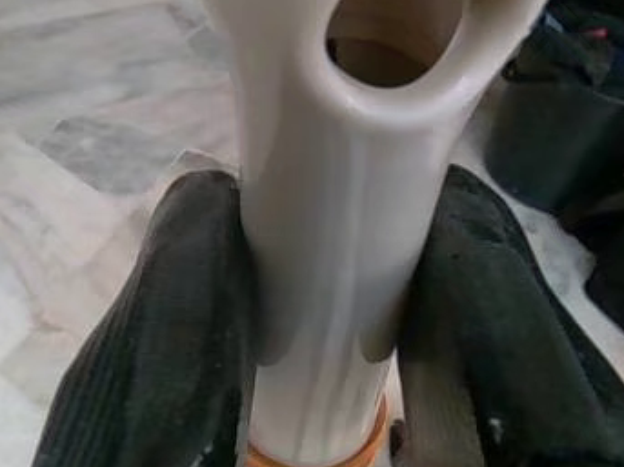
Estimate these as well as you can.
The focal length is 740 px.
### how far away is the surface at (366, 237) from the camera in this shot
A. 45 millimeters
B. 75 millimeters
B. 75 millimeters

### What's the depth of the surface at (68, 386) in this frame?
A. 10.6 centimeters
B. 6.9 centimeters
B. 6.9 centimeters

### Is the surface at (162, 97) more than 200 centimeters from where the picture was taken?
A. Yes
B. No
B. No

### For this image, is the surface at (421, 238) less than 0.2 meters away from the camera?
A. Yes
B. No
A. Yes

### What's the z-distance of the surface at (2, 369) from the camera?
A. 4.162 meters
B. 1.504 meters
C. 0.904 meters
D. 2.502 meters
C. 0.904 meters

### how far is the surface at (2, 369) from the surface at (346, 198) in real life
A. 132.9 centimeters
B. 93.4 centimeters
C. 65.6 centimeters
B. 93.4 centimeters

